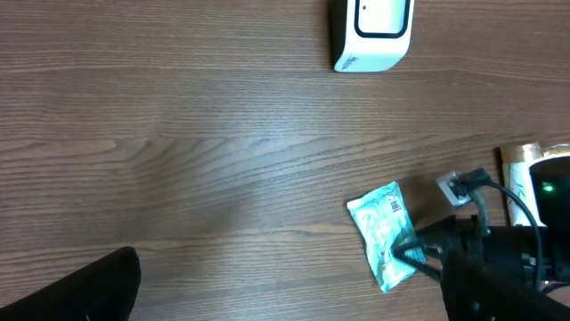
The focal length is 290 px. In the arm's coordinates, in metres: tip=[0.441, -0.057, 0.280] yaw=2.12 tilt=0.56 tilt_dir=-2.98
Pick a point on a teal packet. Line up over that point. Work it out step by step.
Teal packet: pixel (378, 212)
Spot straight below the gripper: (235, 199)
Error right in the picture ≈ 0.199 m
Error up in the picture ≈ -0.019 m
Picture right, in the arm's axes = (cos(yaw), sin(yaw)) = (cos(2.12), sin(2.12)) = (-0.522, 0.853)
Picture up, in the arm's axes = (-sin(yaw), cos(yaw)) = (-0.853, -0.522)
Move = error right × picture right + error up × picture up = 0.199 × (-0.522, 0.853) + (-0.019) × (-0.853, -0.522) = (-0.088, 0.180) m
New position = tip + move = (0.441, -0.057) + (-0.088, 0.180) = (0.353, 0.123) m
Distance to move = √((-0.088)² + 0.180²) = 0.200 m
Lined up to begin with (within 0.02 m)? 0.200 ≥ 0.02, so no
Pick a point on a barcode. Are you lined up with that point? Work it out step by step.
Barcode: pixel (394, 203)
Spot straight below the gripper: (235, 199)
Error right in the picture ≈ 0.224 m
Error up in the picture ≈ -0.007 m
Picture right, in the arm's axes = (cos(yaw), sin(yaw)) = (cos(2.12), sin(2.12)) = (-0.522, 0.853)
Picture up, in the arm's axes = (-sin(yaw), cos(yaw)) = (-0.853, -0.522)
Move = error right × picture right + error up × picture up = 0.224 × (-0.522, 0.853) + (-0.007) × (-0.853, -0.522) = (-0.111, 0.195) m
New position = tip + move = (0.441, -0.057) + (-0.111, 0.195) = (0.330, 0.138) m
Distance to move = √((-0.111)² + 0.195²) = 0.224 m
Lined up (within 0.02 m)? 0.224 ≥ 0.02, so no
